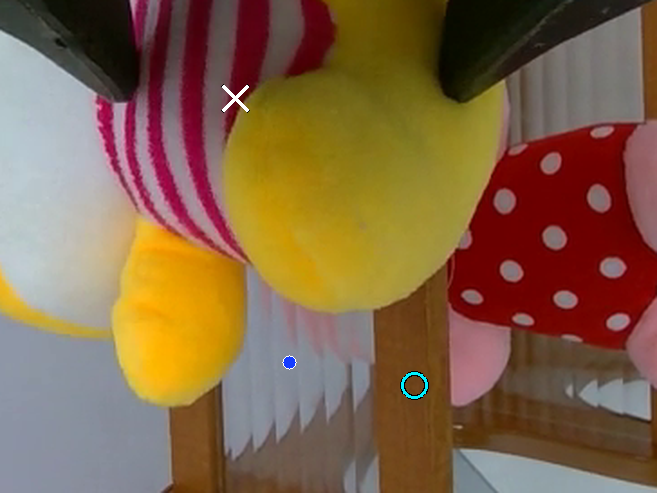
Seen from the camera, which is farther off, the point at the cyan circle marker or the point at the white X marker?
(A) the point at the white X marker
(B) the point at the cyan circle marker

B

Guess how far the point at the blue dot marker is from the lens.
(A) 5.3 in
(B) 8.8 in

B

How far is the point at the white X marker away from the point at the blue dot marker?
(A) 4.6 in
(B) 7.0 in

A

